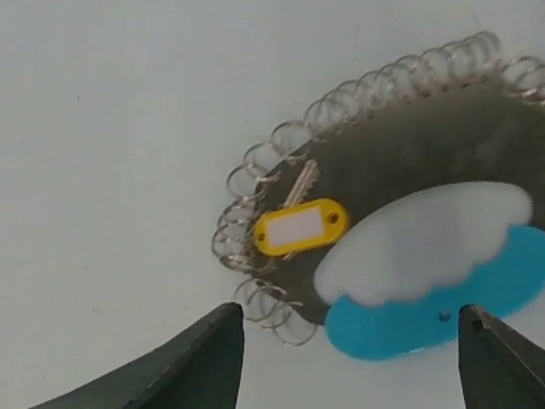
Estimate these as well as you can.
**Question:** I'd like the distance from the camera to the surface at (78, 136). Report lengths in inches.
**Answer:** That's 14.5 inches.

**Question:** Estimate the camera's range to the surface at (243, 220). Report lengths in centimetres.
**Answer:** 31.1 centimetres, roughly.

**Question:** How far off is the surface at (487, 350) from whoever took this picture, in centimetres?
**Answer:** The camera is 11.1 centimetres from the surface at (487, 350).

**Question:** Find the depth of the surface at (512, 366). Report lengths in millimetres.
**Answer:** Looks like 94 millimetres.

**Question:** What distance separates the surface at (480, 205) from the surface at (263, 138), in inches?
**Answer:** Looks like 4.8 inches.

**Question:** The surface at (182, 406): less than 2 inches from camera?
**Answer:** Nope

